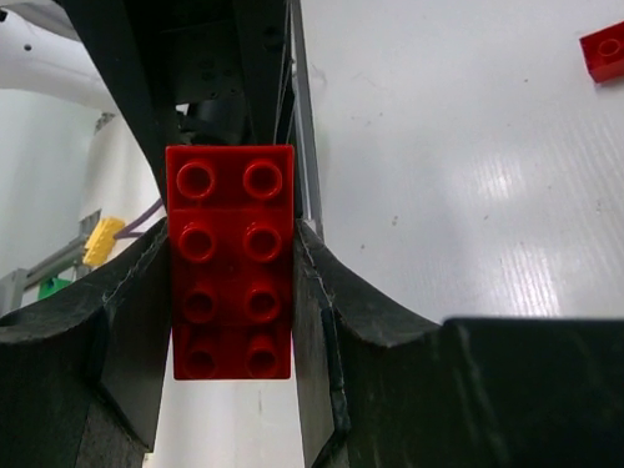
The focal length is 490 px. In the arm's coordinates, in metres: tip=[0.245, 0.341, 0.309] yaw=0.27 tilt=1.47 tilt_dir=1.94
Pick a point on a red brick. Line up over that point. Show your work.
Red brick: pixel (229, 261)
Going straight down, the gripper lands at: (554, 355)
Gap right in the picture ~ 0.014 m (measured parallel to the ground, though from here the point appears left of the landing spot)
Gap up in the picture ~ -0.018 m (measured parallel to the ground, though from here the point appears above the landing spot)
Picture right, in the arm's axes = (cos(yaw), sin(yaw)) = (cos(0.27), sin(0.27)) = (0.964, 0.267)
Picture up, in the arm's axes = (-sin(yaw), cos(yaw)) = (-0.267, 0.964)
Move = gap right * picture right + gap up * picture up = 0.014 * (0.964, 0.267) + (-0.018) * (-0.267, 0.964) = (0.018, -0.014) m
Goal = tip + move = (0.245, 0.341) + (0.018, -0.014) = (0.263, 0.327) m
Length of the move = sqrt(0.018**2 + (-0.014)**2) = 0.023 m
Lined up before the move (within 0.02 m)? 0.023 >= 0.02, so no
